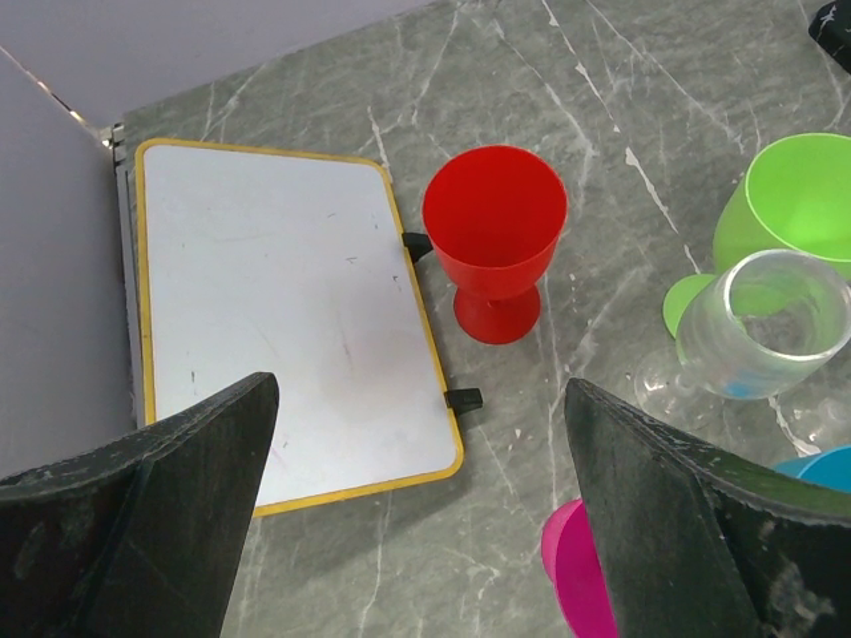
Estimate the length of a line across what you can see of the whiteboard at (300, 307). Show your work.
True span ~ 21.1 cm
Opposite edges: (143, 340), (415, 284)
Apparent span = sqrt((415 - 143)**2 + (340 - 284)**2) = 278 px
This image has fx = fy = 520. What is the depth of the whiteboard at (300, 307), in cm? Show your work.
Depth = focal length * true span / apparent span = 520 * 21.1 / 278 = 39.5 cm
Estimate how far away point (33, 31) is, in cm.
50.6
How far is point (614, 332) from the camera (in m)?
0.435
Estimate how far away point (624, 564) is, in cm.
10.4
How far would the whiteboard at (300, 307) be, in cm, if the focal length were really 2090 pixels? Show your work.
Depth = focal length * true span / apparent span = 2090 * 21.1 / 278 = 158.6 cm
